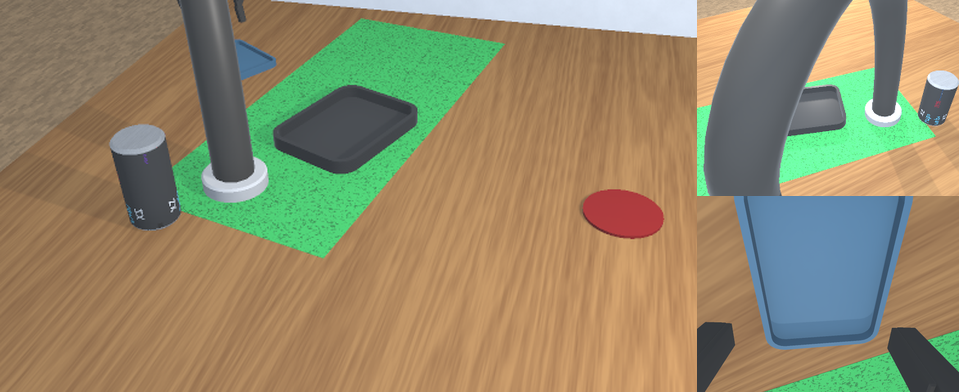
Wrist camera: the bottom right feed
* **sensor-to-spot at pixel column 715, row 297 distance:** 5.3 in
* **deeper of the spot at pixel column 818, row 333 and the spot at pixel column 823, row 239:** The spot at pixel column 818, row 333
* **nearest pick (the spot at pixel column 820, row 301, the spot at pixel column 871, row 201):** The spot at pixel column 871, row 201
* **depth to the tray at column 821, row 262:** 5.0 in
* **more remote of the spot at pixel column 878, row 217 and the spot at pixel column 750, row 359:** The spot at pixel column 750, row 359
